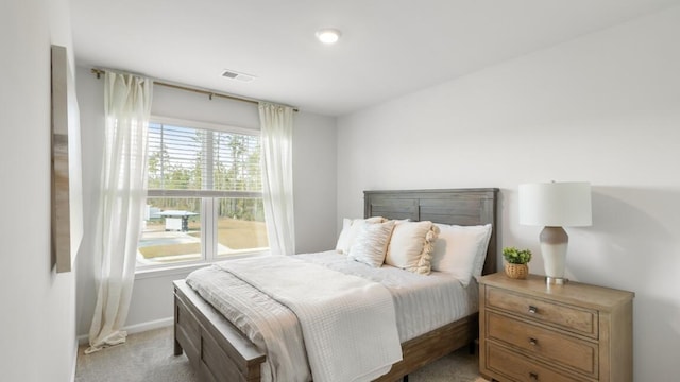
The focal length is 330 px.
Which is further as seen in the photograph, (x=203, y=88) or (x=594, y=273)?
(x=203, y=88)

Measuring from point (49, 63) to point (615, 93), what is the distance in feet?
10.2

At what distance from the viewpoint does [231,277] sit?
2469mm

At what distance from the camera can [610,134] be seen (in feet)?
7.50

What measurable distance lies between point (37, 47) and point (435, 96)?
3.14 m

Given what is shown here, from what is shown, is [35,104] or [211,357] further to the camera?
[211,357]

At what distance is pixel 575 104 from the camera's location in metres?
2.45

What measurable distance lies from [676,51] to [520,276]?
67.1 inches

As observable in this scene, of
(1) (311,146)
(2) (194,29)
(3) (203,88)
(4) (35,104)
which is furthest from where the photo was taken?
(1) (311,146)

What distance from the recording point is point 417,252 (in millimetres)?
2793

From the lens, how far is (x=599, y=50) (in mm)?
2330

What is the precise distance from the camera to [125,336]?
120 inches

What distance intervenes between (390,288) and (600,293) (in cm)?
131

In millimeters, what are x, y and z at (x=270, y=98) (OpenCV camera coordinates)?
(-816, -1090, 3891)

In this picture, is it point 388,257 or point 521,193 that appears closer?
point 521,193

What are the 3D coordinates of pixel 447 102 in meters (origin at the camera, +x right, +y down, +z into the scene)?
(1.08, -0.89, 3.31)

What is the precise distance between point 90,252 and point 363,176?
2979 mm

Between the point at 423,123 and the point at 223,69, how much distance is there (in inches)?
81.1

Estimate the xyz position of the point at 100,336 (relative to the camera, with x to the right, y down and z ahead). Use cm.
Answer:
(-211, 128, 292)

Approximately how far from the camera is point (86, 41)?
2521 mm

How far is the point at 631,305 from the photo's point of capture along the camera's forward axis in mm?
2127

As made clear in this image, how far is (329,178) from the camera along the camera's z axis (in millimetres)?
4688

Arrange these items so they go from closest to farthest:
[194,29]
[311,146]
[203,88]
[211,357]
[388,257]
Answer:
[211,357] → [194,29] → [388,257] → [203,88] → [311,146]
